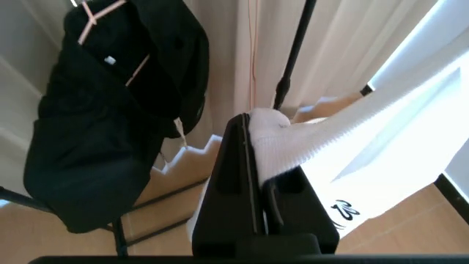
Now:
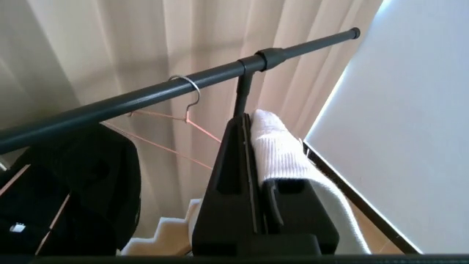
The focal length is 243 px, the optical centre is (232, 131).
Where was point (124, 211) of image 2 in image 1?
[186, 92]
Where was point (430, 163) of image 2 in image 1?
out of view
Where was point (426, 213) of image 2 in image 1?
out of view
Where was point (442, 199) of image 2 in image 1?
out of view
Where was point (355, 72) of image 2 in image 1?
out of view
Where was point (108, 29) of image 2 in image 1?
out of view
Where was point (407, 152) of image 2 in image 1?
out of view
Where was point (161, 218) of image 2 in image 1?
[212, 136]
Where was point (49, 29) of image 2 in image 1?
out of view
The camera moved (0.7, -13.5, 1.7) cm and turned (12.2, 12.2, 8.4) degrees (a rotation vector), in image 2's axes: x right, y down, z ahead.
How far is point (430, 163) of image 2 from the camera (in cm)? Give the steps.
In image 1: out of view, so can't triangulate
Depth by eye ≈ 112.6 cm
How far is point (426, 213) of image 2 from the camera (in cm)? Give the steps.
In image 1: out of view, so can't triangulate
Depth by eye ≈ 123.4 cm
